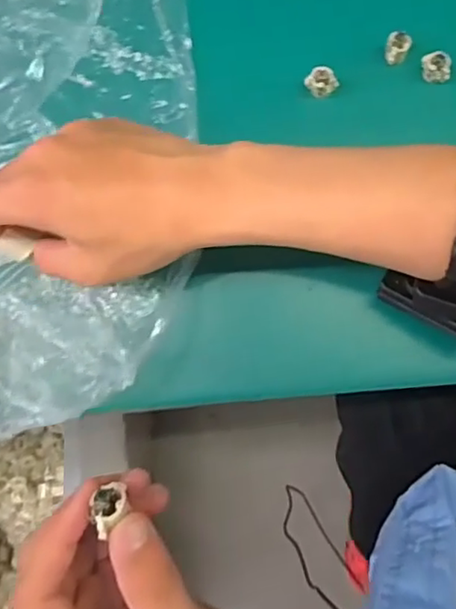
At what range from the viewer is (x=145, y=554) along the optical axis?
28.0 cm

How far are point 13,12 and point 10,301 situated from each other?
0.19 meters

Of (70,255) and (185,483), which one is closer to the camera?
(70,255)

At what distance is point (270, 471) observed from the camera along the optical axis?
42.82 inches

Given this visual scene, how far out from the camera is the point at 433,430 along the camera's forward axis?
1.698 feet

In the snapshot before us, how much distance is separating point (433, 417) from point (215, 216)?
1.036ft

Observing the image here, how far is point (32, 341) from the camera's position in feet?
1.30

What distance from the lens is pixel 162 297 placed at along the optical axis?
15.23 inches

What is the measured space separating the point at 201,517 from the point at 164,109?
2.738 ft

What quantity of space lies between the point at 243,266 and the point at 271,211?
0.10 metres

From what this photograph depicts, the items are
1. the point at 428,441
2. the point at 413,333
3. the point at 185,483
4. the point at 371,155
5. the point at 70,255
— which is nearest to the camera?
the point at 371,155

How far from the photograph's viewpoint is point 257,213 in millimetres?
290

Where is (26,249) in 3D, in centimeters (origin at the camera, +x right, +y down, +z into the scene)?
(-11.0, -3.5, 36.2)

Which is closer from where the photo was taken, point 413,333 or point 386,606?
point 386,606

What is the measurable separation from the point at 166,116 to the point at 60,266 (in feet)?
0.40

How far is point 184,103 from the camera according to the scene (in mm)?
382

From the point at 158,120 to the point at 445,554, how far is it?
1.001 feet

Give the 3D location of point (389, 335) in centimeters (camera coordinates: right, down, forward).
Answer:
(10.9, 2.0, 39.9)

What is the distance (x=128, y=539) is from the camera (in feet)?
0.92

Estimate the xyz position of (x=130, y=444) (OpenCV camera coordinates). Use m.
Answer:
(-0.141, 0.206, 1.057)

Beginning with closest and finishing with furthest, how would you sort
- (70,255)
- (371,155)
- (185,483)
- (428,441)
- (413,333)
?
(371,155) < (70,255) < (413,333) < (428,441) < (185,483)

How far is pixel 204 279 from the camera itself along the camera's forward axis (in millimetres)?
386

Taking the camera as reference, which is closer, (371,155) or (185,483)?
(371,155)
